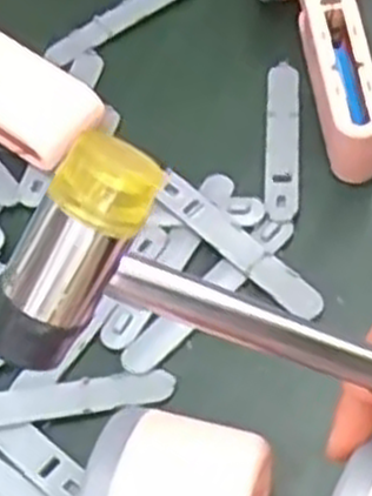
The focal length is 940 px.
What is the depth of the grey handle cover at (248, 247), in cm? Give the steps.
Edge pixels: (164, 184), (320, 314)
Real size ≈ 8.6 cm
Size in pixels = √((320 - 164)² + (314 - 184)²) = 203 px
Distance from the camera = focal length · real size / size in pixels = 940 · 8.6 / 203 = 39.8 cm
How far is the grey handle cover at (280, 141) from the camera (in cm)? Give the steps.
Edge pixels: (283, 61), (281, 221)
Real size ≈ 7.4 cm
Size in pixels = √((283 - 281)² + (221 - 61)²) = 160 px
Distance from the camera = focal length · real size / size in pixels = 940 · 7.4 / 160 = 43.5 cm
